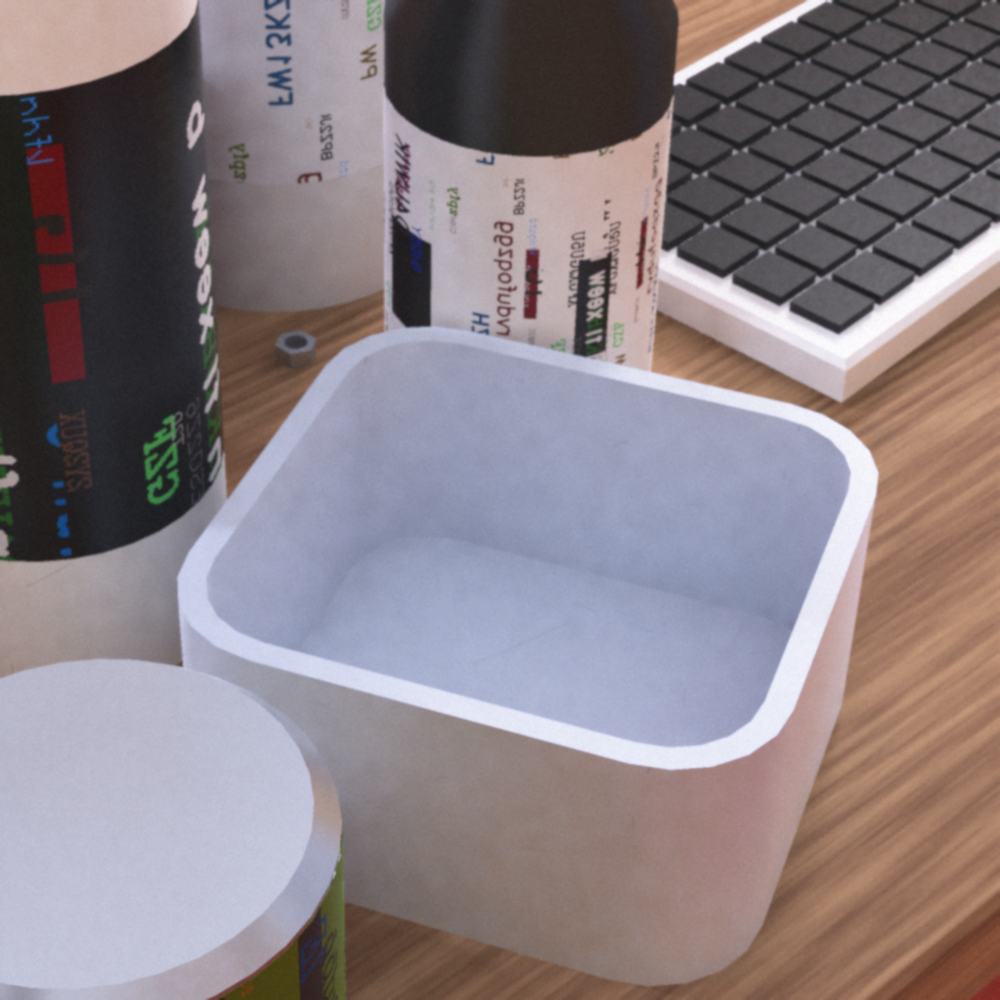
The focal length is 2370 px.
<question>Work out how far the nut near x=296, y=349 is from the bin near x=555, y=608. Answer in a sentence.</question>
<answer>It's about 5 inches.</answer>
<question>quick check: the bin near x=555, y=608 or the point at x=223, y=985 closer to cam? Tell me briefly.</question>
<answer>Closer: the point at x=223, y=985</answer>
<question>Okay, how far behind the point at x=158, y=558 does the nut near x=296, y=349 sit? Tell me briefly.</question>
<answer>Around 4 inches, I think.</answer>
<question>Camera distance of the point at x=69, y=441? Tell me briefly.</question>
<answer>Looks like 19 inches.</answer>
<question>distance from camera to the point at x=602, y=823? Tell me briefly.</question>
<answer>17 inches from the camera.</answer>
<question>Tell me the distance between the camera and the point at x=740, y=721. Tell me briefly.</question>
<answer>About 20 inches from the camera.</answer>
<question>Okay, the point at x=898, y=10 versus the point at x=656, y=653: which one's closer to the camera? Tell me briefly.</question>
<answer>The point at x=656, y=653.</answer>
